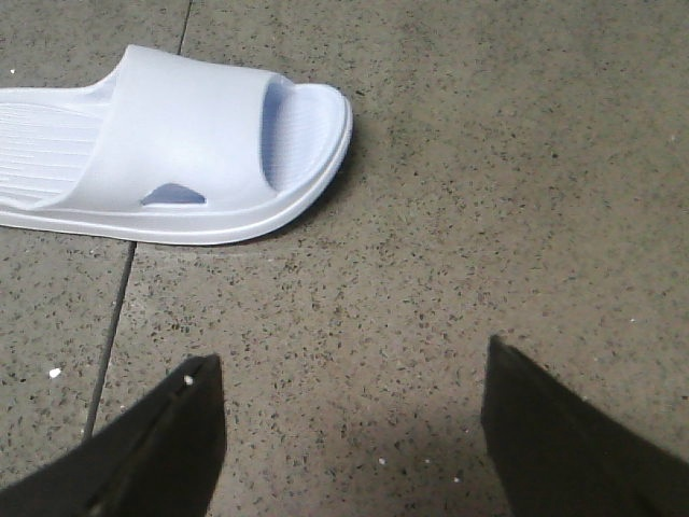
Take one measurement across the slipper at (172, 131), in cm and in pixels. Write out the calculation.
Real size ≈ 9.9 cm
Endpoints: (160, 242), (181, 57)
Apparent size = √((181 − 160)² + (242 − 57)²) = 186 px
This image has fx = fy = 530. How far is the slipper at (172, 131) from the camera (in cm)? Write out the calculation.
Distance from the camera = focal length × real size ÷ apparent size = 530 × 9.9 ÷ 186 = 28.2 cm
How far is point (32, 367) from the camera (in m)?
0.252
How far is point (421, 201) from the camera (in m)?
0.299
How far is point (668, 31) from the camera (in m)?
0.372
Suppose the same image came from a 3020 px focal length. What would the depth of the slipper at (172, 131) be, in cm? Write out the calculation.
Distance from the camera = focal length × real size ÷ apparent size = 3020 × 9.9 ÷ 186 = 160.7 cm
